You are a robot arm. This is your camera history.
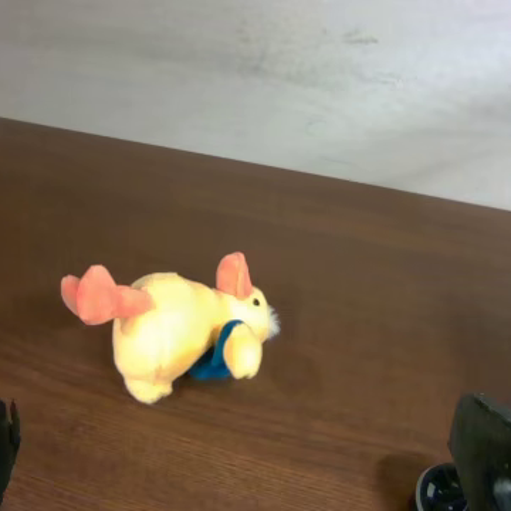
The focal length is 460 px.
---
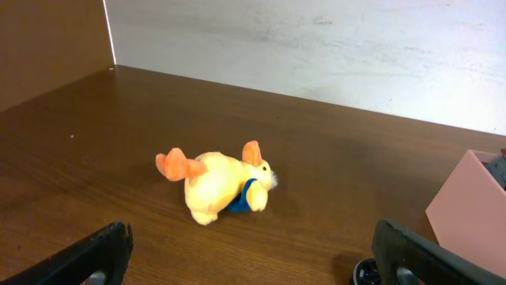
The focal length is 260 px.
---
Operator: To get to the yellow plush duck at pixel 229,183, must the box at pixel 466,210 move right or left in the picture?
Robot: Left.
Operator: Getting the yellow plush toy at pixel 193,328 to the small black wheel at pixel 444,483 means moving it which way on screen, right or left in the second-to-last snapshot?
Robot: Right.
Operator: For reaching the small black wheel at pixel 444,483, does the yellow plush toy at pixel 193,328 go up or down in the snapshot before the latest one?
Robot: Down.
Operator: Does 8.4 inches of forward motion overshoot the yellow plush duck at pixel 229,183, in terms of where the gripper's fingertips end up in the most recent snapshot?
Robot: Yep.
